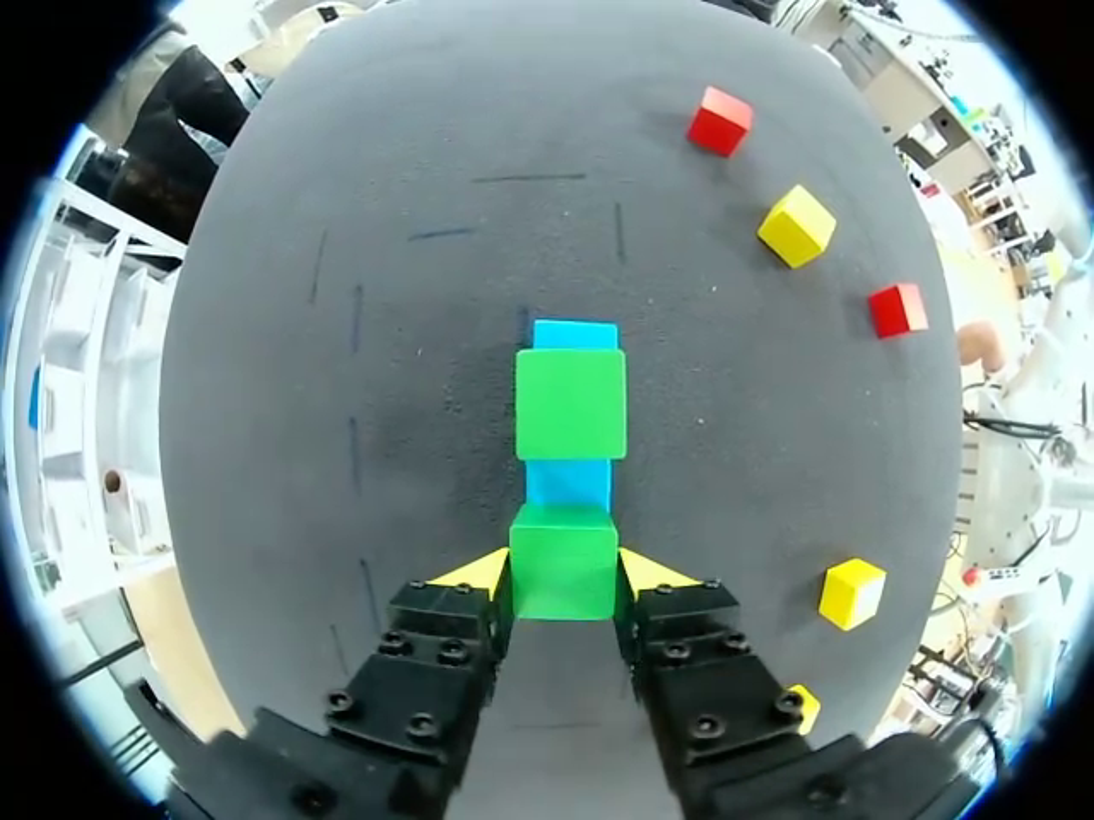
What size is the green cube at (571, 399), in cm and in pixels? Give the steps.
Actual size ≈ 2.9 cm
Endpoints: (571, 351), (571, 458)
Size in the image = 458 − 351 = 107 px
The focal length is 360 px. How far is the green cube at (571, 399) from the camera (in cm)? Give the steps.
Distance from the camera = focal length × actual size / size in the image = 360 × 2.9 / 107 = 9.8 cm
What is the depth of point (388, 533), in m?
0.151
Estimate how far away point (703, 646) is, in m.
0.061
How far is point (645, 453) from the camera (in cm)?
15.6
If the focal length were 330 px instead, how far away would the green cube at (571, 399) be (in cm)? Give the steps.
Distance from the camera = focal length × actual size / size in the image = 330 × 2.9 / 107 = 8.9 cm
